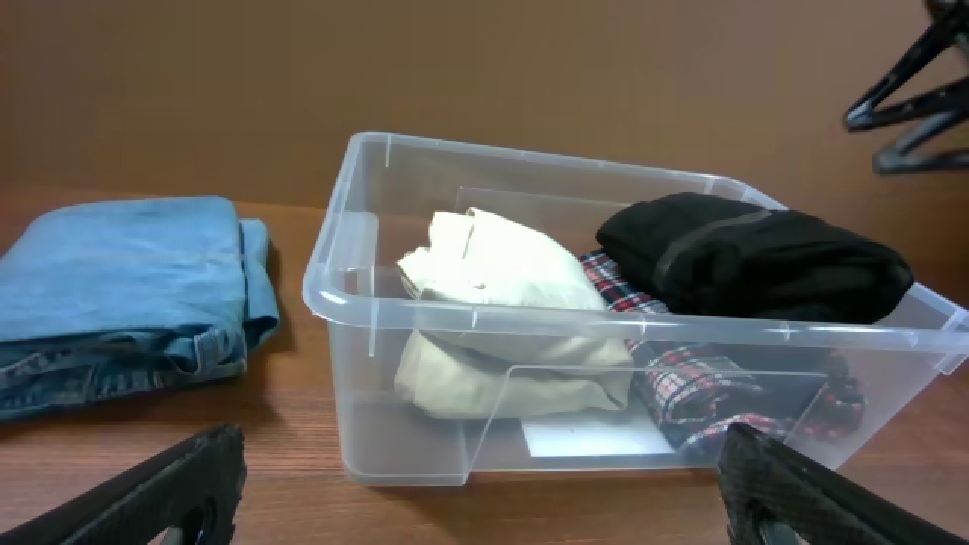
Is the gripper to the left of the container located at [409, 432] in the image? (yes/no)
no
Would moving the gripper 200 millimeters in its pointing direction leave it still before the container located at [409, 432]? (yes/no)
no
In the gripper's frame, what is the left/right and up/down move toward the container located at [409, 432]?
40 millimeters left, then 115 millimeters down
